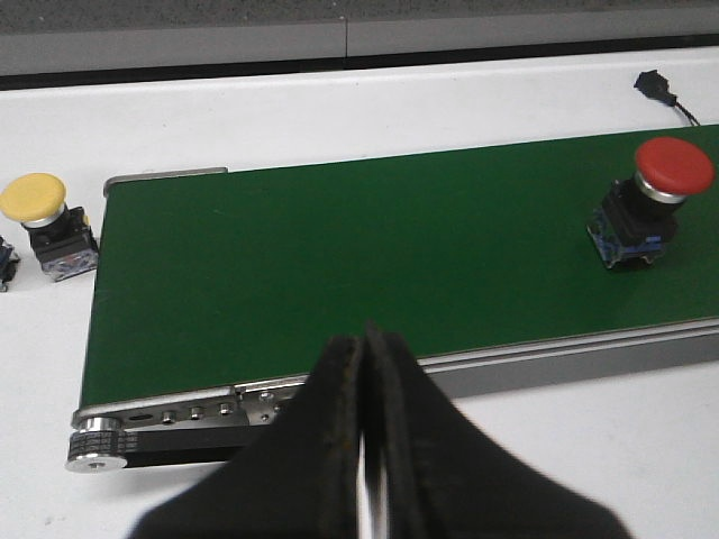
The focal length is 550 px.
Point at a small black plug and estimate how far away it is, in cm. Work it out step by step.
Pixel: (653, 84)
Edges: (641, 75), (676, 103)
Apparent size = sqrt((676 - 641)^2 + (103 - 75)^2) = 45 px
True size: about 4.2 cm
Distance from the camera = focal length * true size / apparent size = 550 * 4.2 / 45 = 51.3 cm
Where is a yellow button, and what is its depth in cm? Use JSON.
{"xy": [34, 197], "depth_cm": 34.5}
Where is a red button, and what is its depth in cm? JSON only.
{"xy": [672, 165], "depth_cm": 28.8}
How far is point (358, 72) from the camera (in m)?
0.54
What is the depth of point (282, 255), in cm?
33.4
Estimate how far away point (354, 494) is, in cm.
7.1
